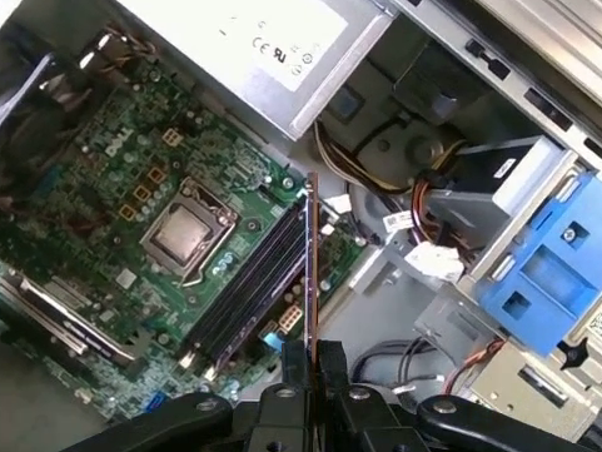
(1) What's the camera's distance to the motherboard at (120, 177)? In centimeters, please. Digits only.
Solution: 37.6
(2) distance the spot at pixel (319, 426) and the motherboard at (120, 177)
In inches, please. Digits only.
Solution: 11.6
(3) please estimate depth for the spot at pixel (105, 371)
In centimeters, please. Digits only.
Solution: 38.9
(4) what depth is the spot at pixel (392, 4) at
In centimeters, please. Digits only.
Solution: 23.2
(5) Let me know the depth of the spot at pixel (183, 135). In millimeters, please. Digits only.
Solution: 377
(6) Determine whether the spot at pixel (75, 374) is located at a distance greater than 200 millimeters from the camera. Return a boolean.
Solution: True
